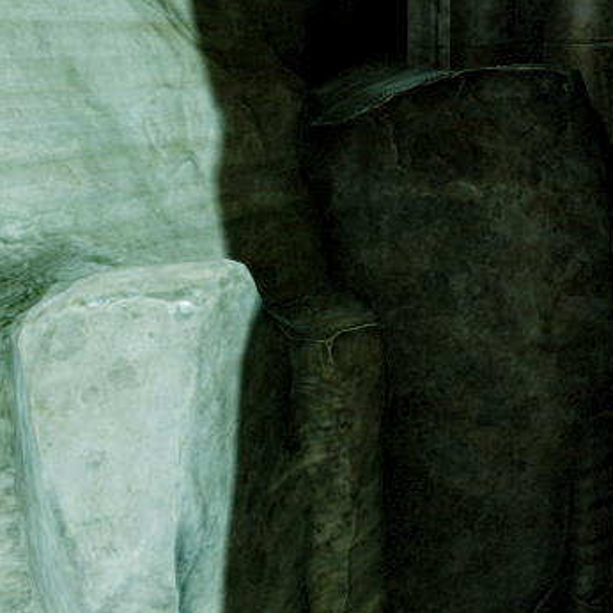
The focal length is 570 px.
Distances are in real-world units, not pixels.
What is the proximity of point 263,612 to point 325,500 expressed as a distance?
34cm

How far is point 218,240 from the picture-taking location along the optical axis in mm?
1852

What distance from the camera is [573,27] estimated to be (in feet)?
5.94

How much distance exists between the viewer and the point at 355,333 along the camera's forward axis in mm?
1874

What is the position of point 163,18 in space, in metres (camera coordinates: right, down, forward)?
(-0.43, -0.87, 1.68)

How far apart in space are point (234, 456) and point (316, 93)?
1382 millimetres

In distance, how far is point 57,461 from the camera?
1.43 meters

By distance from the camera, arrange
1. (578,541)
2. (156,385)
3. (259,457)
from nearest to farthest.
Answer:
1. (156,385)
2. (259,457)
3. (578,541)

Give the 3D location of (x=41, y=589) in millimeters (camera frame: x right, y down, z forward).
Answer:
(-724, 773, 1916)

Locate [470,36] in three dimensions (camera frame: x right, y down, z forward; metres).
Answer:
(0.65, -1.08, 2.06)

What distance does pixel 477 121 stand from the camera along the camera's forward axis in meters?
1.87

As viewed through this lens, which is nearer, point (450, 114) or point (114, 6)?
point (114, 6)

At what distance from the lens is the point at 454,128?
6.17 feet

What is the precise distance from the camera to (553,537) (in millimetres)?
2669

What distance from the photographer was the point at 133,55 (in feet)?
5.38

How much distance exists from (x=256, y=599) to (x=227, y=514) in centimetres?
34

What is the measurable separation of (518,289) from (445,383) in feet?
1.55

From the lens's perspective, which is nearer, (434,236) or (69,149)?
(69,149)

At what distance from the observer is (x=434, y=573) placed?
2.64 m

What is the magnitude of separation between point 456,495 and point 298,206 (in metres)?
1.41

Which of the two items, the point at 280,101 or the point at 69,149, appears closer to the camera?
the point at 69,149

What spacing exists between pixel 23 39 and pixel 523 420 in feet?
7.09

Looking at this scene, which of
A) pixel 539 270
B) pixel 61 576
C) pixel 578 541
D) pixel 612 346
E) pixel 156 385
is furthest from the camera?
pixel 578 541
